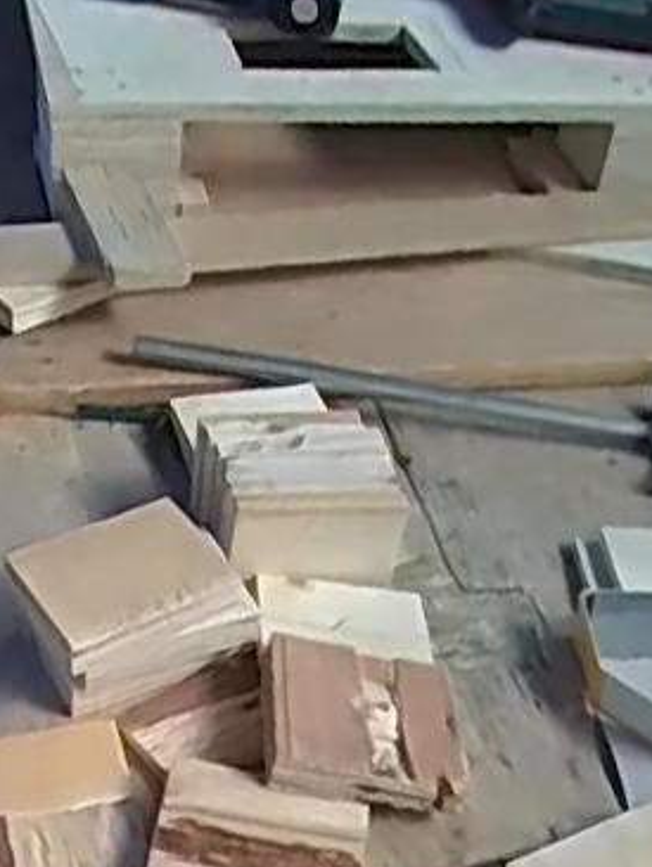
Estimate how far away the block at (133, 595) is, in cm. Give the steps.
Edge pixels: (40, 657), (229, 562)
Physical size ≈ 10.4 cm
Size in pixels = √((229 − 40)² + (657 − 562)²) = 212 px
Focal length ≈ 1330 px
Depth = focal length × physical size ÷ size in pixels = 1330 × 10.4 ÷ 212 = 65.2 cm
